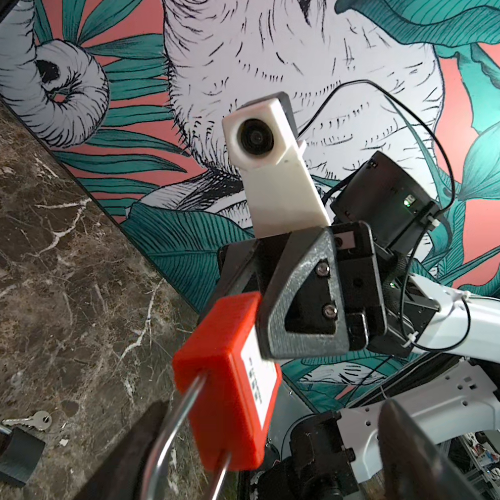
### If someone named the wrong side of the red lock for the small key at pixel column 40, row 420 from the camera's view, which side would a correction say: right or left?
left

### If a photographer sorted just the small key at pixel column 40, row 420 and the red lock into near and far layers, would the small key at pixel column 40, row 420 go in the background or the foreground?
the background

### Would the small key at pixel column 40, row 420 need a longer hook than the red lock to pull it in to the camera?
yes

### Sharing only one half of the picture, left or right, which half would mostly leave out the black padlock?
right

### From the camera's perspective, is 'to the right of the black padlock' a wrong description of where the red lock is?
no

